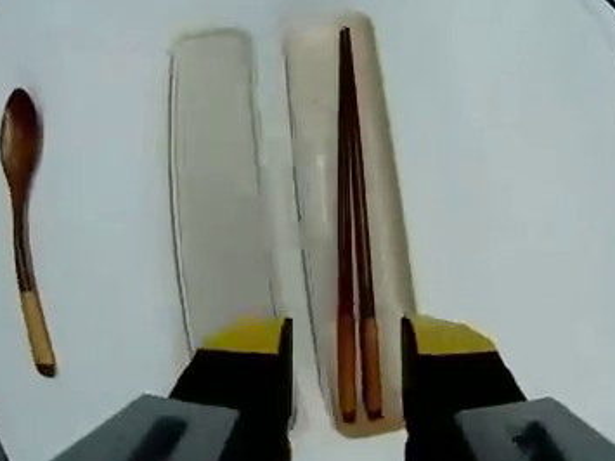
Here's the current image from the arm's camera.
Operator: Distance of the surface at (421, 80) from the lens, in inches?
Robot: approx. 8.3 inches
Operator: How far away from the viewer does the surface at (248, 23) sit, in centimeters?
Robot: approx. 20.8 centimeters
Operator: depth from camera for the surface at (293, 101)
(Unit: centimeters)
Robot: approx. 20.4 centimeters
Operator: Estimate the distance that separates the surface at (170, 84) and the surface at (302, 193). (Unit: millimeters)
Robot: approx. 107 millimeters
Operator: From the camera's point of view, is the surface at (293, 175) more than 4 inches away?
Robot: yep
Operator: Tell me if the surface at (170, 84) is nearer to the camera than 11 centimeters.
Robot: nope
